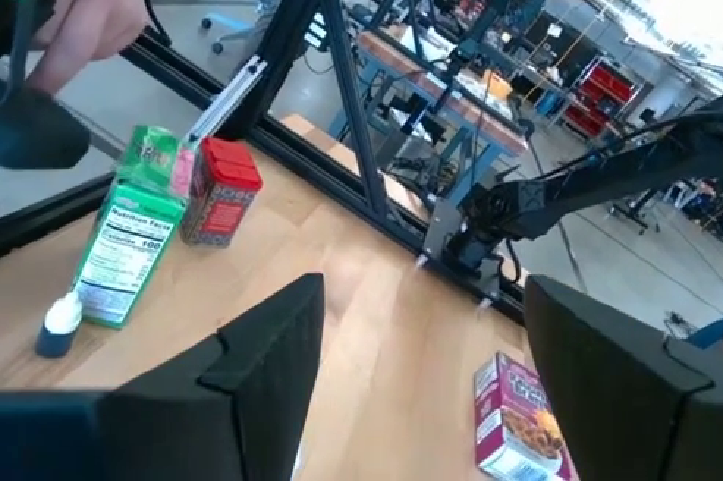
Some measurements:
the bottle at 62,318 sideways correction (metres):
left: 0.204
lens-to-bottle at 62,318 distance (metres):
0.283
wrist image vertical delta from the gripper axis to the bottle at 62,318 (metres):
down: 0.103
